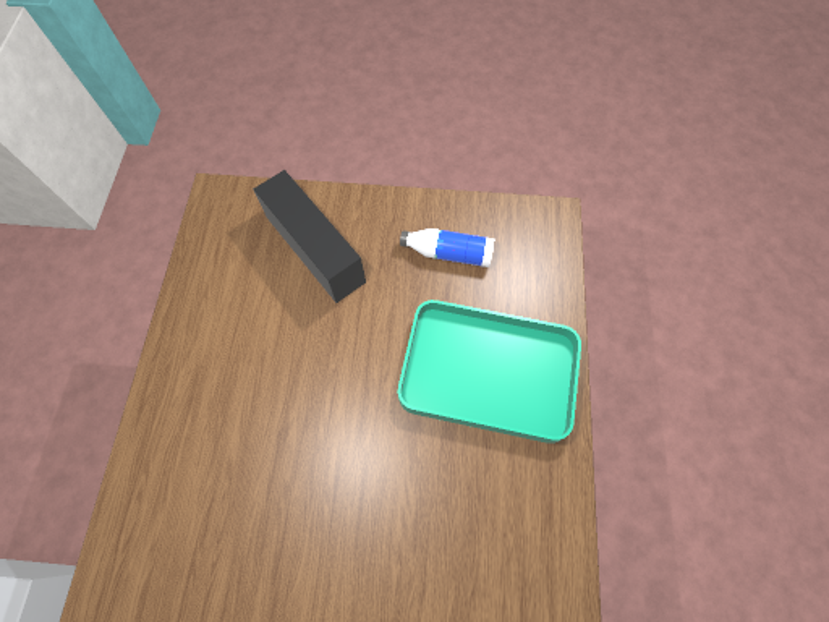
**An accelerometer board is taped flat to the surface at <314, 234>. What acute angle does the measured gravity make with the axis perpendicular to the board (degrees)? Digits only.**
0

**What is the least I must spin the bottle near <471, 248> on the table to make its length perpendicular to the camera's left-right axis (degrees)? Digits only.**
78

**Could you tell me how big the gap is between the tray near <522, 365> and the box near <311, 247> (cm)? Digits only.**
12.1

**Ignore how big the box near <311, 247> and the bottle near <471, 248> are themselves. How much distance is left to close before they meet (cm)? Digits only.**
9.3

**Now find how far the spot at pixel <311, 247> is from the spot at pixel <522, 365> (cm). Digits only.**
43.1

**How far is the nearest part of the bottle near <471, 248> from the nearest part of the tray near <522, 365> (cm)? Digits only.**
9.4

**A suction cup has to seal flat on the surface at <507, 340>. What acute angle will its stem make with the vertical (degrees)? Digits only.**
0

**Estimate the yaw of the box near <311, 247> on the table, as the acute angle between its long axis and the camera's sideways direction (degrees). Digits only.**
51

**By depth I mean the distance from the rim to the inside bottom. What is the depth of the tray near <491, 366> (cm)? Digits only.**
3.2

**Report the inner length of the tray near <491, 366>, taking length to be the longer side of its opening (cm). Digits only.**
28.8

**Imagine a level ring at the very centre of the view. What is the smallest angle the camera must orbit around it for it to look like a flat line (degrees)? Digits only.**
67

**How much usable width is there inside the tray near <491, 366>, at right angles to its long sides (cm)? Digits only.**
19.4

